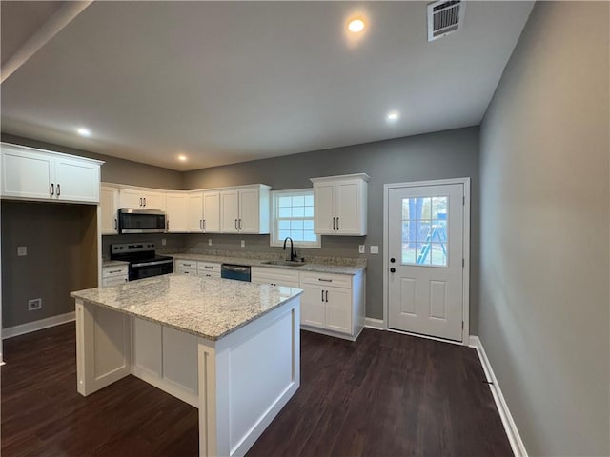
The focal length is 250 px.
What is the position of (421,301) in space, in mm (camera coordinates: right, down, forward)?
(1566, 978, 3383)

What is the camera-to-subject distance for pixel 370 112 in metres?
2.75

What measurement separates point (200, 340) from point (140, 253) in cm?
409

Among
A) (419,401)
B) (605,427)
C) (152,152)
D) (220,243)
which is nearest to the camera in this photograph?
(605,427)

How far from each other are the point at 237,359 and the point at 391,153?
3.21 metres

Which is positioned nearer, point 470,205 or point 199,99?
point 199,99

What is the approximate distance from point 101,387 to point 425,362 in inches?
125

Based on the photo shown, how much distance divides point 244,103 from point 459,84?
200 cm

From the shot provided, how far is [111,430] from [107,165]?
411 cm

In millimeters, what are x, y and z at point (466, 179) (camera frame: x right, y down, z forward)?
(2020, -614, 3154)

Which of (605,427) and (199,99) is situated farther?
(199,99)

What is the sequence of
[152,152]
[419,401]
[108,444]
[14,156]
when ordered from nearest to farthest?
1. [108,444]
2. [419,401]
3. [14,156]
4. [152,152]

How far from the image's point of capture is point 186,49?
178 cm

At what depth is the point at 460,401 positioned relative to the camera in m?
2.15

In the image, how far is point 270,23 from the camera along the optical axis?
5.06 feet

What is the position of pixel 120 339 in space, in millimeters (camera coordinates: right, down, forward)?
(-1746, 1051, 2389)

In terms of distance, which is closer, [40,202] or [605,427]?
[605,427]

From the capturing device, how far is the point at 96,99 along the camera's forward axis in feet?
8.04

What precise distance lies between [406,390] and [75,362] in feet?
11.3

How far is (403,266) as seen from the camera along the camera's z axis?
11.5ft

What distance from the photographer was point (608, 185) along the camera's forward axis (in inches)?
33.1

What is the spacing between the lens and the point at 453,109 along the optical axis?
267 centimetres

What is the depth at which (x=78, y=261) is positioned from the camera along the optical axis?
3.94 meters
